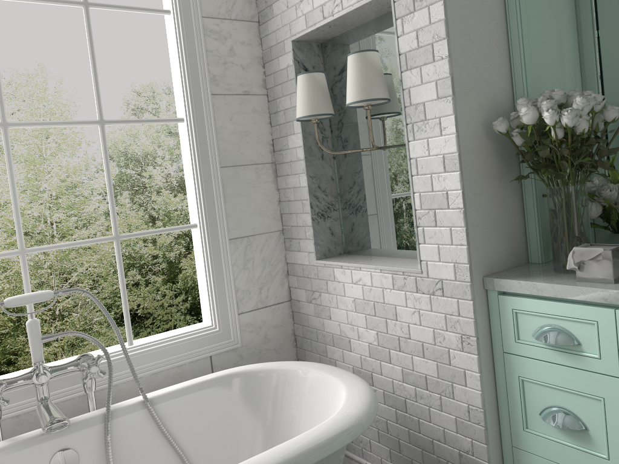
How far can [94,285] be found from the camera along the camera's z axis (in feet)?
23.6

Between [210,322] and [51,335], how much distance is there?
0.78 metres

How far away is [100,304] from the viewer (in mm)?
2176

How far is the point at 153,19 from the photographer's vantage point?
774 cm

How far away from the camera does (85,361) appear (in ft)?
6.70

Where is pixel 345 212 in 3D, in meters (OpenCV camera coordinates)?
(0.18, 0.02, 2.73)

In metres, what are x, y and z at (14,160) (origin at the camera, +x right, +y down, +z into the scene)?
(-3.67, -0.61, 6.67)

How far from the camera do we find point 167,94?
7.83 m

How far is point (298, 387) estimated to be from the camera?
2311 mm

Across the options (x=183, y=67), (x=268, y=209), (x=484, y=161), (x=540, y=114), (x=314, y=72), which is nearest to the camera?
(x=540, y=114)

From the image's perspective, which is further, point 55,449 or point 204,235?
point 204,235

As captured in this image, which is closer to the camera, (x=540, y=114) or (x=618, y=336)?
(x=618, y=336)

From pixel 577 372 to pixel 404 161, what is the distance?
42.2 inches

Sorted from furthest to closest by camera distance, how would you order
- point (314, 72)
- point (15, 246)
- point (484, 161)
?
point (15, 246), point (314, 72), point (484, 161)

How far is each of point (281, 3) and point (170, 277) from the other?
5838 millimetres

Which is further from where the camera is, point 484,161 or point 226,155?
point 226,155

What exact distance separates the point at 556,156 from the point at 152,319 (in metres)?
6.80

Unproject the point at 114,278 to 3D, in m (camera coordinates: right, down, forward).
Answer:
(-2.67, 0.95, 7.33)

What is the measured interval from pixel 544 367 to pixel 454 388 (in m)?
0.37

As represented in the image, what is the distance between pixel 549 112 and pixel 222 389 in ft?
5.59

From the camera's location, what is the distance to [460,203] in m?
1.91

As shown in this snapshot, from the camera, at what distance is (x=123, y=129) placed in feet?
24.4

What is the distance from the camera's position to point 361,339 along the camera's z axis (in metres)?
2.46
